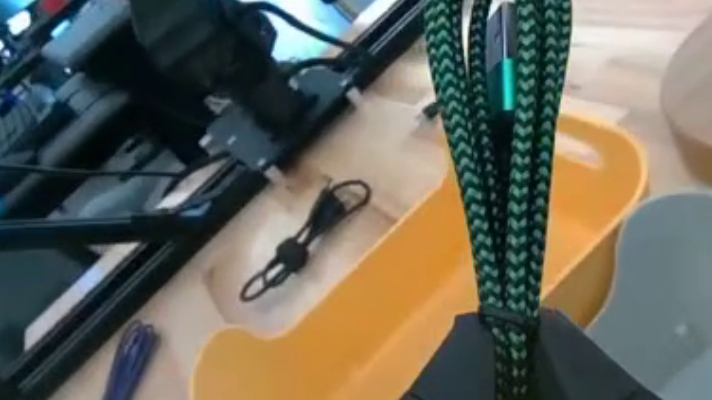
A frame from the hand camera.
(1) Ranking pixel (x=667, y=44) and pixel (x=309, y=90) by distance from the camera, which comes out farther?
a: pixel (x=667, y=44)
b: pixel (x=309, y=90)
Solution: b
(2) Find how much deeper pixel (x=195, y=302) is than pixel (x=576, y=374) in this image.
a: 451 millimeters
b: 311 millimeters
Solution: a
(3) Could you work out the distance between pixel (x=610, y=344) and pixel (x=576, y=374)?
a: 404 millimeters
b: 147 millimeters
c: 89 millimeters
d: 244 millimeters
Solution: b
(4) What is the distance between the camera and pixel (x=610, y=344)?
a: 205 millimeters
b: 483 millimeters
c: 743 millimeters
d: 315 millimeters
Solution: a
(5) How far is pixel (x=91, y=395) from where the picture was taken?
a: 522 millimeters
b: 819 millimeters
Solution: a
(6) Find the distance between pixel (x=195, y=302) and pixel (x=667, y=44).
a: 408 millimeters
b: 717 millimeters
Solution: a
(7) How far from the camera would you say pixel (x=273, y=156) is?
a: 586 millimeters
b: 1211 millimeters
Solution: a
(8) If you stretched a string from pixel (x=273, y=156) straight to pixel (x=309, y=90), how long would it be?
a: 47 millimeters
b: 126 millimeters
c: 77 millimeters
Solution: c
